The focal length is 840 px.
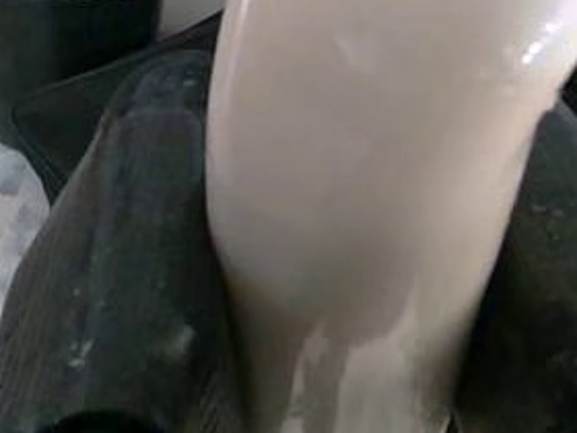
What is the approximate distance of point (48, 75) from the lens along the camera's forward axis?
84.4cm

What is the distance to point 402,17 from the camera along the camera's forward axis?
8.0 centimetres

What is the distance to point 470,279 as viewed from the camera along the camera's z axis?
6.5 cm

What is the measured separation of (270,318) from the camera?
0.065 metres

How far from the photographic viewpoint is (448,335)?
0.067 meters

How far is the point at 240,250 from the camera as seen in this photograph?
0.207 ft

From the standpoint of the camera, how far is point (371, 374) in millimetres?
67

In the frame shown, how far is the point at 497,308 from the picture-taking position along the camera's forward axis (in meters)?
0.065
